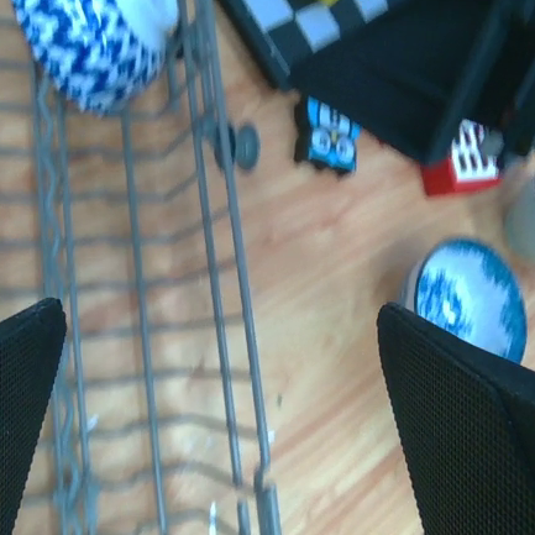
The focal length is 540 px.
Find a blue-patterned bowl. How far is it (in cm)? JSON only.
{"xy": [460, 293], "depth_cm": 44.8}
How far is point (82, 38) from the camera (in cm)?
26.9
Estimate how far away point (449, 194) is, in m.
0.479
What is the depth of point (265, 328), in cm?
38.3
